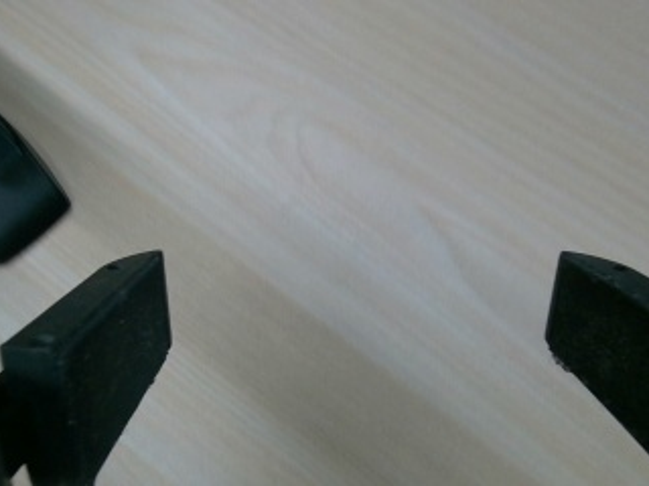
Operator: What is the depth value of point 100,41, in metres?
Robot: 0.221
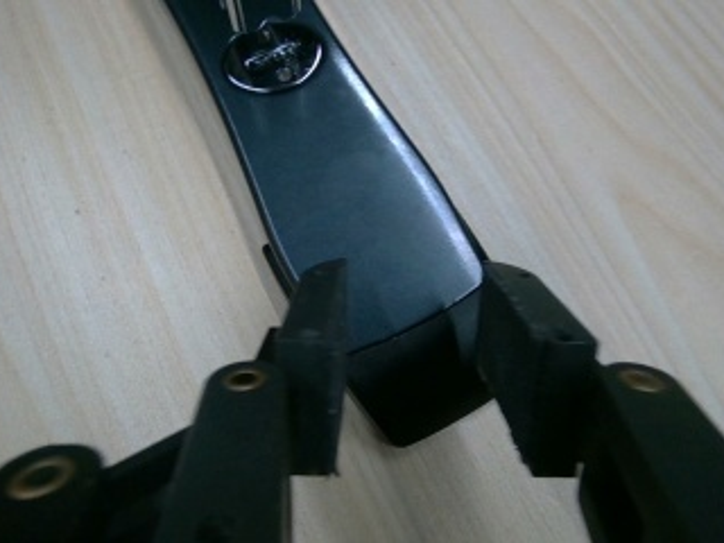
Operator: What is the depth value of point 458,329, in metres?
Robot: 0.103
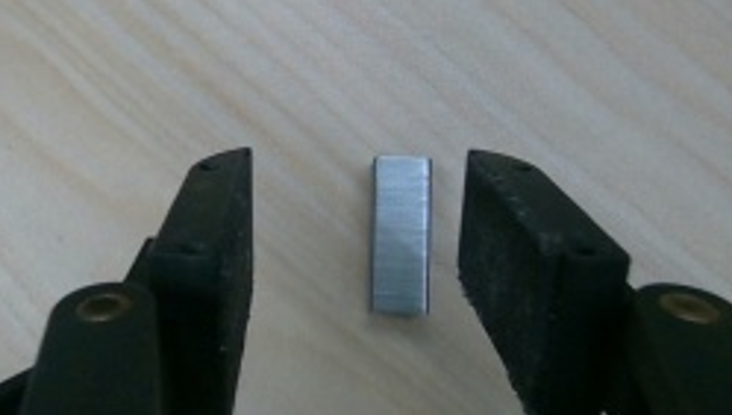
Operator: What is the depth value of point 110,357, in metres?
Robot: 0.060
